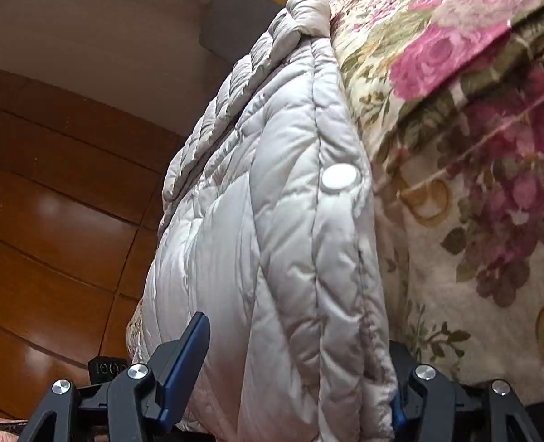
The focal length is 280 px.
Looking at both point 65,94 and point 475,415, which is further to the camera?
point 65,94

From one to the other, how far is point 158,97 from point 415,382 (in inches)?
72.85

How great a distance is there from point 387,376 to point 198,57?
1.612 meters

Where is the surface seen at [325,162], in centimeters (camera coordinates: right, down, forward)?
(1.9, -2.1, 9.9)

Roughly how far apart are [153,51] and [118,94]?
42.9 cm

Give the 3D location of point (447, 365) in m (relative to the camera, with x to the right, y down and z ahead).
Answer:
(0.060, 0.048, 0.072)

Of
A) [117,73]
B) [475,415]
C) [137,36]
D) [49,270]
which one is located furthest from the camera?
[117,73]

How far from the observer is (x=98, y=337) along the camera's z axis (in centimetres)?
102.4

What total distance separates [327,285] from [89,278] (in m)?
1.388

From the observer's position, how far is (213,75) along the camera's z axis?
1385 mm

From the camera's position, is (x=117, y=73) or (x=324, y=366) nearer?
(x=324, y=366)

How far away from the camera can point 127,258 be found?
1.258 metres

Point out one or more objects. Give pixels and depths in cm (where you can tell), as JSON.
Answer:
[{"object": "floral blanket", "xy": [504, 148]}, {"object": "folded jacket", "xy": [269, 264]}, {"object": "white snap button", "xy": [339, 179], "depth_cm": 9.1}, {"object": "wooden floor", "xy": [29, 227]}]

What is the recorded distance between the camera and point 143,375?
0.217 ft

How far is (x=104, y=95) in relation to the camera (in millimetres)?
1492

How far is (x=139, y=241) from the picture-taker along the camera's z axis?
1.324 m

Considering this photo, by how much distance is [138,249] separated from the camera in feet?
4.285

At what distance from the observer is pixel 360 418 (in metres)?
0.066
